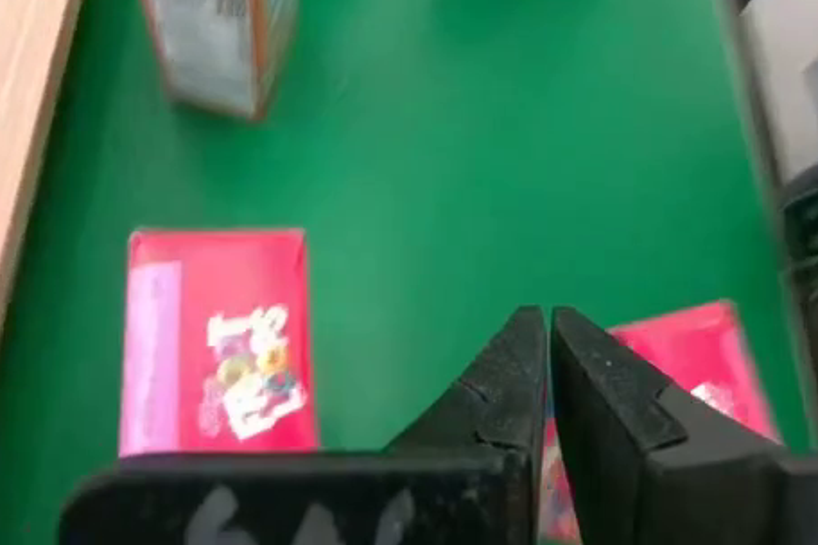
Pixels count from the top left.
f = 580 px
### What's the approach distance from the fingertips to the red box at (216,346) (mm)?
18 millimeters

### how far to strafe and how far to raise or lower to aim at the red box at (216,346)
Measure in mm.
74 millimeters to the left, 15 millimeters down

